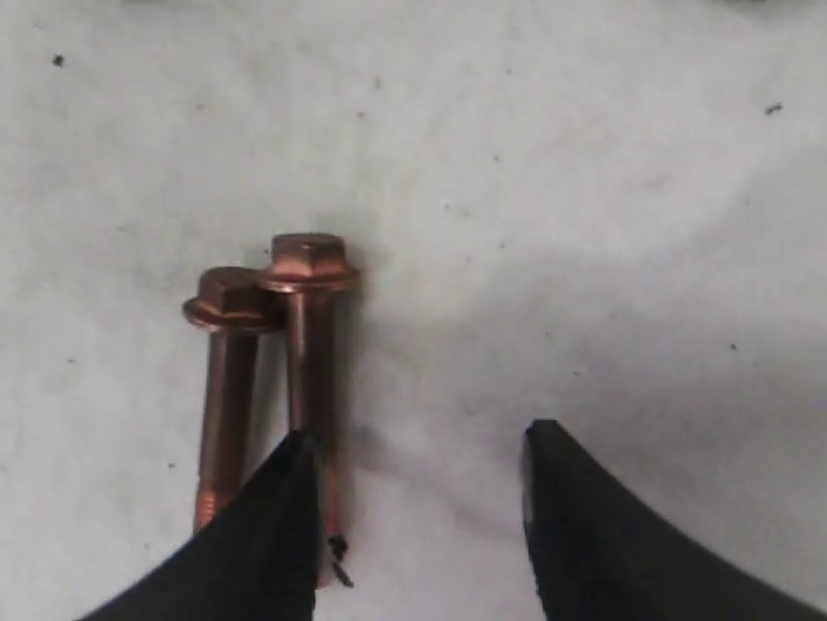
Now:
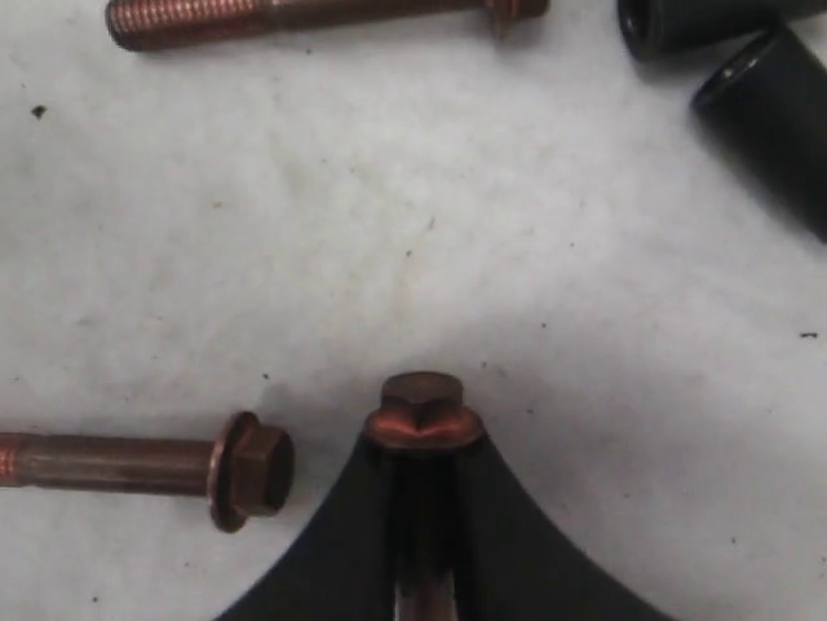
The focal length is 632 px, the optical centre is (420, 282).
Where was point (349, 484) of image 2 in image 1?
on the gripper
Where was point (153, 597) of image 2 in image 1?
hidden
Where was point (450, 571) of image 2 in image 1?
moved
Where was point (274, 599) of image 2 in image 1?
on the gripper
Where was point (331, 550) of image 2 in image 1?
on the gripper
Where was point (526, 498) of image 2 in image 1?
on the gripper
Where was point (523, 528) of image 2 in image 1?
on the gripper
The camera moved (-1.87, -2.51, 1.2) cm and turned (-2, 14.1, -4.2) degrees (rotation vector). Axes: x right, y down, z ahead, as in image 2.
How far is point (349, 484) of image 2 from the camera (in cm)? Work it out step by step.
Match in image 1: it moves with the camera, so can't triangulate
Depth by eye ≈ 9.5 cm
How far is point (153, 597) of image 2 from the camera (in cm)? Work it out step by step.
Match in image 1: hidden, so can't triangulate
Depth by eye ≈ 12.6 cm
